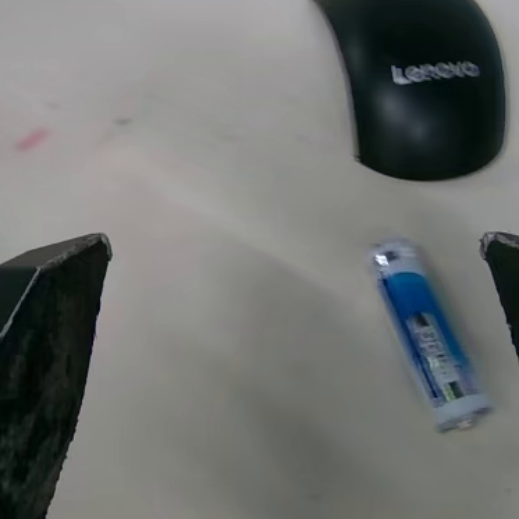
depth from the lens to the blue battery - 0.13 m
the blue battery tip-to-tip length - 0.05 m
